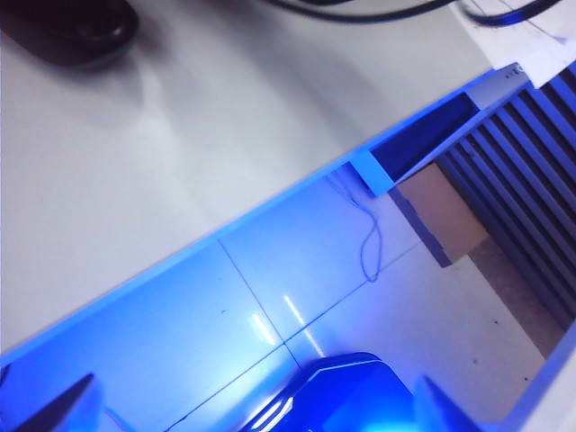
- Camera view: the mouse left or right of the gripper? Reply in plain English.
- Left!
- What is the remaining forward travel for the fingers to reach the mouse? (in millimetres) Reply in plain English.
- 193 millimeters ahead.
- How far is the mouse from the tool's pointing line, up or down, in the wrist camera image? (in millimetres) Reply in plain English.
- Around 57 millimeters up, I think.
